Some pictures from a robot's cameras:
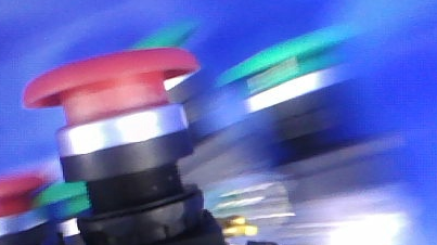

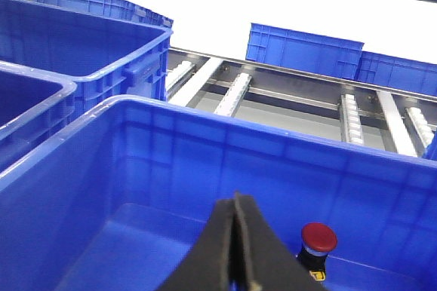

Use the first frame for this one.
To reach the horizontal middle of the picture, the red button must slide right.
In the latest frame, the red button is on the right.
